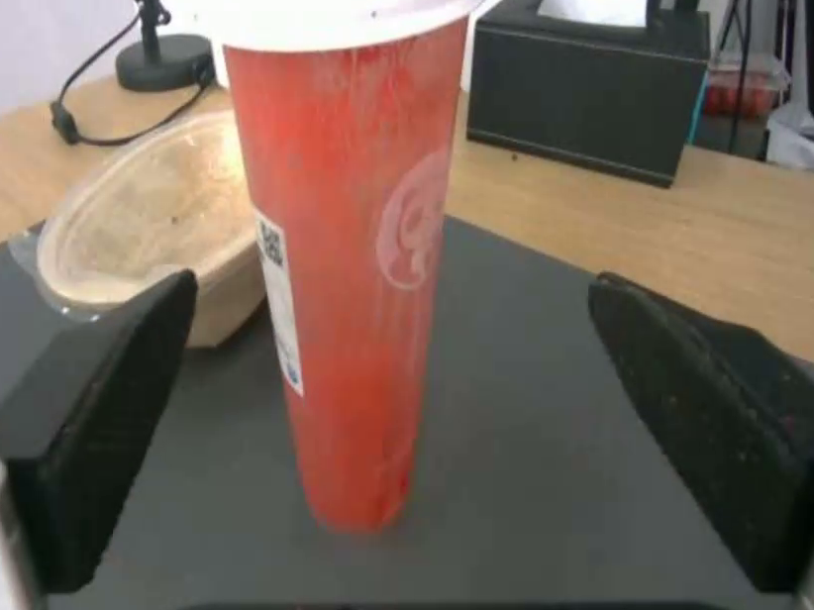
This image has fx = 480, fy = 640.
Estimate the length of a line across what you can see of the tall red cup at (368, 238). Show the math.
Real size: about 16.6 cm
Edge pixels: (347, 49), (400, 507)
Size in pixels = sqrt((400 - 347)^2 + (507 - 49)^2) = 461 px
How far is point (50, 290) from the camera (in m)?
0.247
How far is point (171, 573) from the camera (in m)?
0.220
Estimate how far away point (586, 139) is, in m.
0.464
